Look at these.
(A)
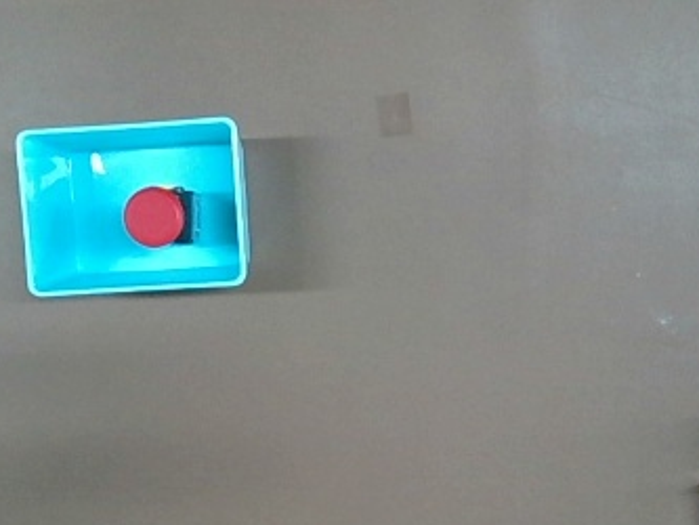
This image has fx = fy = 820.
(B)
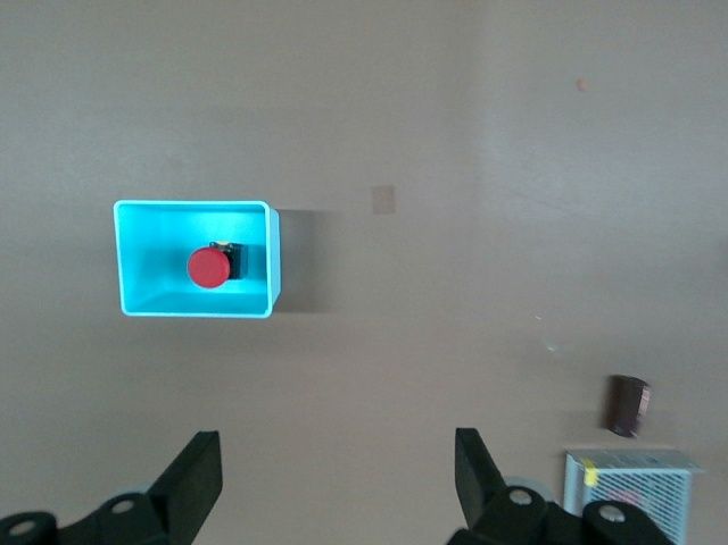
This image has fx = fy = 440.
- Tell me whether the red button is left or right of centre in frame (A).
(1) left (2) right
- 1
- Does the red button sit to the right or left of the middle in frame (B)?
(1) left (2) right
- 1
